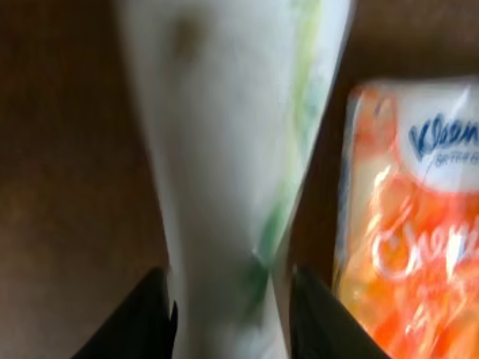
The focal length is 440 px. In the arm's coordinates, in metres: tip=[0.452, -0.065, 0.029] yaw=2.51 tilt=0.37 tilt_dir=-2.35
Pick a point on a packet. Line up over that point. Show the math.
Packet: at (456, 151)
Going straight down, the gripper lands at: (224, 245)
Error right in the image ≈ 0.057 m
Error up in the image ≈ 0.028 m
Image right, in the arm's axes = (cos(yaw), sin(yaw)) = (cos(2.51), sin(2.51)) = (-0.807, 0.590)
Image up, in the arm's axes = (-sin(yaw), cos(yaw)) = (-0.590, -0.807)
Move = error right × image right + error up × image up = 0.057 × (-0.807, 0.590) + 0.028 × (-0.590, -0.807) = (-0.063, 0.011) m
Target = tip + move = (0.452, -0.065) + (-0.063, 0.011) = (0.389, -0.054) m
Length of the move = √((-0.063)² + 0.011²) = 0.064 m
Lined up to begin with (within 0.02 m)? 0.064 ≥ 0.02, so no
